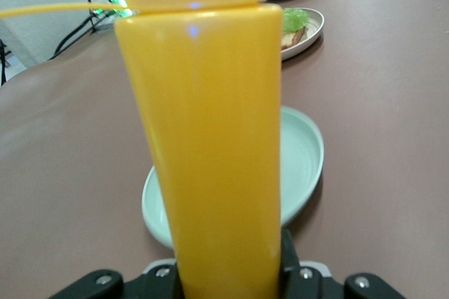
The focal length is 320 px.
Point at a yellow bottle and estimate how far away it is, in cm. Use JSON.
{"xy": [201, 49], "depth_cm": 6.7}
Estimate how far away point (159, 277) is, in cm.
11.4
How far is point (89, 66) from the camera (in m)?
0.790
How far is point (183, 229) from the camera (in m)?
0.090
